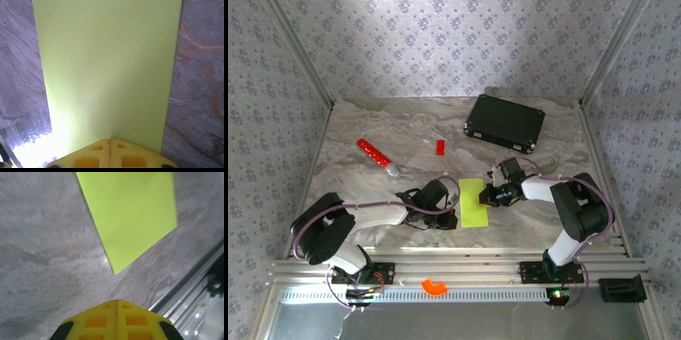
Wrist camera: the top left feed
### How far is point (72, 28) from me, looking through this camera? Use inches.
3.7 inches.

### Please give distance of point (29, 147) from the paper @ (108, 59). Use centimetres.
19.4 centimetres.

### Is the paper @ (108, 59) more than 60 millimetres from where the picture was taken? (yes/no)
Yes.

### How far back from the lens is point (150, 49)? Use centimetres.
6.5 centimetres.

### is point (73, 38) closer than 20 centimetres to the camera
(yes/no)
Yes.

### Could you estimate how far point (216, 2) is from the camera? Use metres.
0.048 metres.

